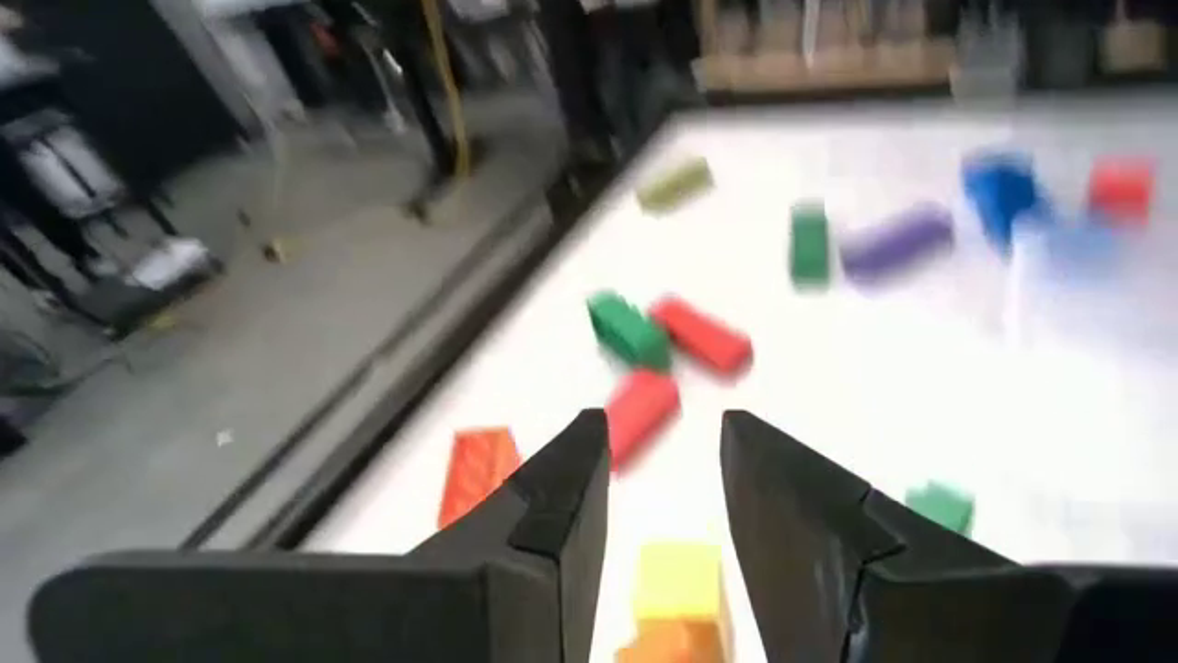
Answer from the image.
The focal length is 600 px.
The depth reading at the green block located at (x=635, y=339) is 14.2 in.
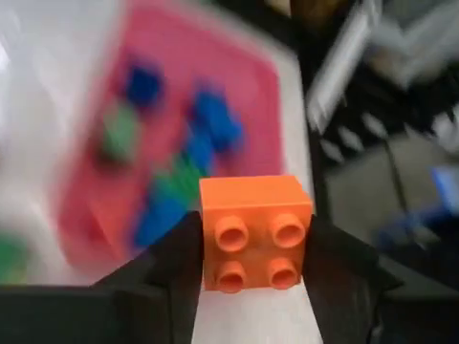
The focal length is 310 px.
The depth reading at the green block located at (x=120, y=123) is 7.8 in.
